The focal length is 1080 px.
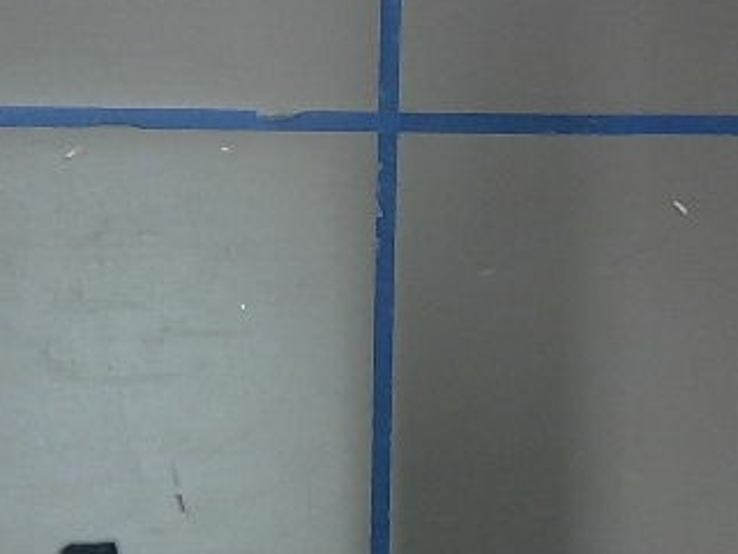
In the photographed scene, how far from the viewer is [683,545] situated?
1.871 ft

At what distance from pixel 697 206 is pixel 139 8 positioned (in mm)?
291

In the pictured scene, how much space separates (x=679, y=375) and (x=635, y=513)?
0.08 meters

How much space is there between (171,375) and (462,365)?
147 millimetres

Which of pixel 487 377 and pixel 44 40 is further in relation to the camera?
pixel 487 377

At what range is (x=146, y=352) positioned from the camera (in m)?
0.54

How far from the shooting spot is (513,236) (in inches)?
21.32

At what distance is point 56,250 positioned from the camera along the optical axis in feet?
1.75

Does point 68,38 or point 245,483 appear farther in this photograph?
point 245,483

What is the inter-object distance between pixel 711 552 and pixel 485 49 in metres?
0.29

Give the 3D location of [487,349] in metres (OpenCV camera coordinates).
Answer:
(0.060, 0.037, 0.549)

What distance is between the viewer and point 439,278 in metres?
0.54

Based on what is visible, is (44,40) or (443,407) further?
(443,407)

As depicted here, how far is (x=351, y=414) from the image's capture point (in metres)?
0.55

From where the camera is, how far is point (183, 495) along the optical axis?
0.55 metres

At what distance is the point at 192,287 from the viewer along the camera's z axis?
21.18 inches

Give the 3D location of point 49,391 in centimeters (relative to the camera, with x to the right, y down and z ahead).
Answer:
(-16.1, 5.8, 54.3)

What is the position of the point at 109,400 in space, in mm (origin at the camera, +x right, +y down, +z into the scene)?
(-131, 62, 545)

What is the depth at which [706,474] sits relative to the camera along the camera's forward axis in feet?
1.85

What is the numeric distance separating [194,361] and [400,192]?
0.438 feet

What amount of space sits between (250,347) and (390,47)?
16.4 centimetres
